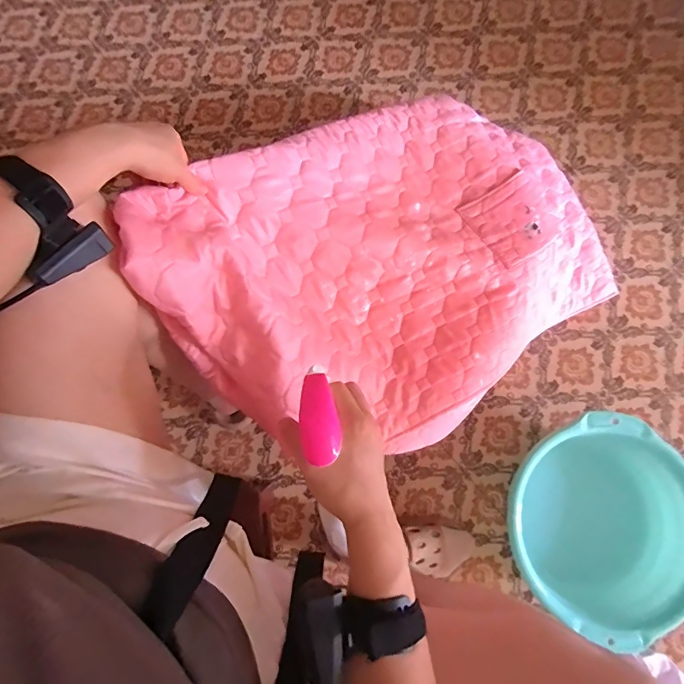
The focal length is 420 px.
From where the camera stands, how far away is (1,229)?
318 mm

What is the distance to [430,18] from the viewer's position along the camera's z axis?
0.97 metres

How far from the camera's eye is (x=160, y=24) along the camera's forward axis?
945 millimetres

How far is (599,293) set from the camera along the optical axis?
78.3 centimetres

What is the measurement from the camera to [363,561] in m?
0.33

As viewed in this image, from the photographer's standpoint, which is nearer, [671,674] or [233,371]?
[233,371]

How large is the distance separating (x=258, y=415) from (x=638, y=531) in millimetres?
659

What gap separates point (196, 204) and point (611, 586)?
0.85 m

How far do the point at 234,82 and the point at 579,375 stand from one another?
37.42 inches

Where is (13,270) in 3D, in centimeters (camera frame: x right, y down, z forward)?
(-26.5, -5.8, 33.7)

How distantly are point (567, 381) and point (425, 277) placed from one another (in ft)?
1.27

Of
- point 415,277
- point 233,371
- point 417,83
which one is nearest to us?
point 233,371

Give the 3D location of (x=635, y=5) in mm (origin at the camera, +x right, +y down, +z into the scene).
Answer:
(201, -230, 286)

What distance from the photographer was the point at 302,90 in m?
0.92

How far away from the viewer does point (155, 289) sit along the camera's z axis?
0.44 meters

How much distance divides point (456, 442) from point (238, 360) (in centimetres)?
45.4

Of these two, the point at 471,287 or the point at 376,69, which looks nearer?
the point at 471,287

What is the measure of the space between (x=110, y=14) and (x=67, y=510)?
1112 millimetres

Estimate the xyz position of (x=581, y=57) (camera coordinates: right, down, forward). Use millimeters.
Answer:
(159, -188, 277)

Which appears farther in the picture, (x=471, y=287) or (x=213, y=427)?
(x=213, y=427)

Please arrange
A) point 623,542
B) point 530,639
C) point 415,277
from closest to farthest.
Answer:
point 530,639 → point 415,277 → point 623,542

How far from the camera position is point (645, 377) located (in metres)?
0.81

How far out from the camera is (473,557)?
28.72 inches
